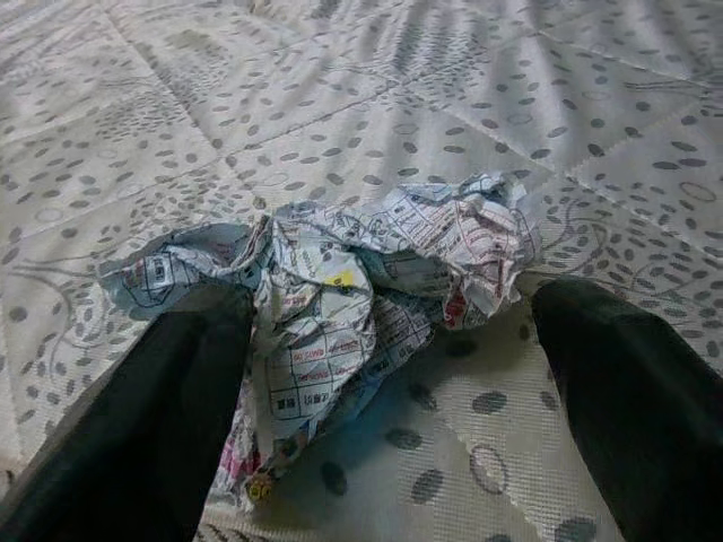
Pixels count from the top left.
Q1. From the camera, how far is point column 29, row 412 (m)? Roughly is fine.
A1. approx. 0.13 m

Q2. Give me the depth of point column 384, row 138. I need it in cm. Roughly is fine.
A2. approx. 20 cm

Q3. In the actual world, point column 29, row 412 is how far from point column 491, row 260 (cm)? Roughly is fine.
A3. approx. 13 cm

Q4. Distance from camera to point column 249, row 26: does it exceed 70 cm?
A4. no

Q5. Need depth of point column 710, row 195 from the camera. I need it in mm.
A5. approx. 156 mm

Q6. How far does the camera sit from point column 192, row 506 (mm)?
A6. approx. 71 mm

